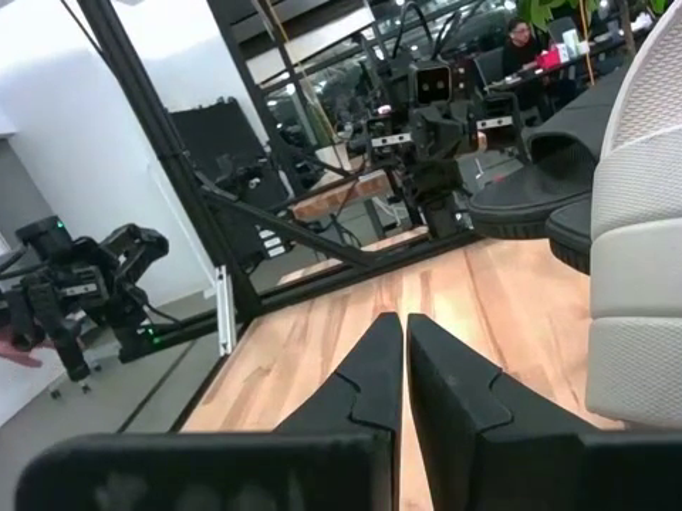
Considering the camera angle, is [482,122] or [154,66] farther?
[154,66]

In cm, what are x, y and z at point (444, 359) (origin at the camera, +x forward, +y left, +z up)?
(7.9, -1.8, -1.8)

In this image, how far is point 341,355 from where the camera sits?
0.565 meters

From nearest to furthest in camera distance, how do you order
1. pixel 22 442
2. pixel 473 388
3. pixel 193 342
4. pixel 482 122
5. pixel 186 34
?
pixel 473 388 → pixel 482 122 → pixel 193 342 → pixel 22 442 → pixel 186 34

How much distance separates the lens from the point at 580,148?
269mm

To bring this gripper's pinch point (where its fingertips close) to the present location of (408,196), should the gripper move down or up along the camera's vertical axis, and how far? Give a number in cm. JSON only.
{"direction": "up", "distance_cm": 10.8}

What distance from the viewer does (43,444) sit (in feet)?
9.642

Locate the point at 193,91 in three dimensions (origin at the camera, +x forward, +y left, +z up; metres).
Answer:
(3.801, 1.184, 1.330)

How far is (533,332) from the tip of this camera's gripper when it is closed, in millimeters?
376

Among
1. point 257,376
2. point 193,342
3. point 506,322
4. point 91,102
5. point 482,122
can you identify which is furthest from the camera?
point 91,102

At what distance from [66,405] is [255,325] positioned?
131.42 inches

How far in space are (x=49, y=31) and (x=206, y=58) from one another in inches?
57.30

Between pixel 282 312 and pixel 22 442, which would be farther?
pixel 22 442

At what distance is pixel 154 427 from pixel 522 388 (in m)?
2.843

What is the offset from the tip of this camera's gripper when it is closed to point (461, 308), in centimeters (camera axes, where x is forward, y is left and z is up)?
(43.7, -12.7, -4.6)

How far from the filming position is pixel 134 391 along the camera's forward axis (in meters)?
3.147

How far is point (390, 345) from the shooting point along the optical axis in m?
0.086

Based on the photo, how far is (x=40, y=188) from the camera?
4.448m

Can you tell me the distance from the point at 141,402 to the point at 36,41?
325.5cm

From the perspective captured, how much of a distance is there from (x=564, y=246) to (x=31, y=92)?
16.736 ft

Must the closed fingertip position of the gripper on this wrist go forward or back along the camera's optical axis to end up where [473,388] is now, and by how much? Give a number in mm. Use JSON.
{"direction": "back", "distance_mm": 40}

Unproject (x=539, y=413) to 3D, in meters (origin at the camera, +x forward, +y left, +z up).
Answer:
(0.060, -0.027, -0.021)

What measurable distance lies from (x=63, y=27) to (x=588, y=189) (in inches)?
190.79

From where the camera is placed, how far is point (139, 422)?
2688 mm

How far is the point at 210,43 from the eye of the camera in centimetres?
369.9

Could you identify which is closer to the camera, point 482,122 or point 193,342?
point 482,122

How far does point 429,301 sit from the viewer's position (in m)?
0.597
